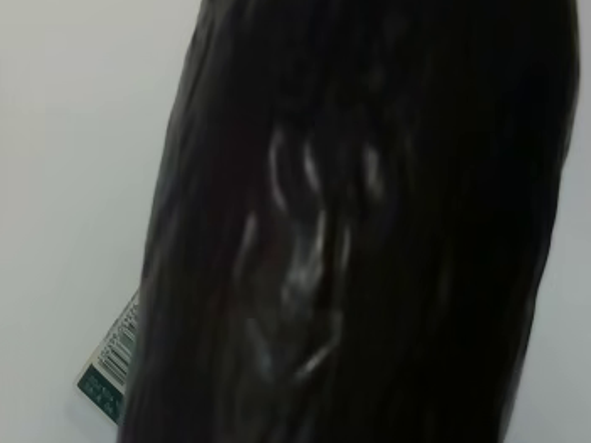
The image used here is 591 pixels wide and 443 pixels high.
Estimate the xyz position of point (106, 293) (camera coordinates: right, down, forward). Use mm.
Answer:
(-69, 26, 373)

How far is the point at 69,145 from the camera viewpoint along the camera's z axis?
0.375m

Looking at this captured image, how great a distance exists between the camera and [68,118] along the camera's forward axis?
37.5 centimetres

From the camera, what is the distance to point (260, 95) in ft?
0.316

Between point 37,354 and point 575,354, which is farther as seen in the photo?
point 37,354

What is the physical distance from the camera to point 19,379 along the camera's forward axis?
390mm

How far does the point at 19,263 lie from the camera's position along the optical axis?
1.269 ft

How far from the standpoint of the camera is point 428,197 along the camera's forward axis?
0.094 metres

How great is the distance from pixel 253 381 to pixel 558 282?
236 mm

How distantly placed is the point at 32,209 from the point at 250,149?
30.2 cm

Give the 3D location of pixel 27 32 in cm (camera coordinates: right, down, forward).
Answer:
(-9.8, -6.8, 37.9)

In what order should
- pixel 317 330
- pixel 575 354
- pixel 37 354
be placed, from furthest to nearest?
pixel 37 354, pixel 575 354, pixel 317 330

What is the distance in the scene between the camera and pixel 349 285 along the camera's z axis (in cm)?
9.3

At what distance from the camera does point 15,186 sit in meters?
0.385

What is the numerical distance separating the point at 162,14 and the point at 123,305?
0.103 meters

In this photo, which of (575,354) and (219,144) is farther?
(575,354)

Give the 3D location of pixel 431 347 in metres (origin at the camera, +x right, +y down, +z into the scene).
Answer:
(0.013, 0.012, 0.095)

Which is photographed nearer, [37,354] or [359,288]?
[359,288]

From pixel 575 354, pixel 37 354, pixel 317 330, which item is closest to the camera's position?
pixel 317 330

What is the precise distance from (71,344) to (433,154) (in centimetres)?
30.6

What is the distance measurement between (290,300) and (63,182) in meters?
0.298

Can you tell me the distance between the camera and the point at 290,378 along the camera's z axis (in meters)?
0.092
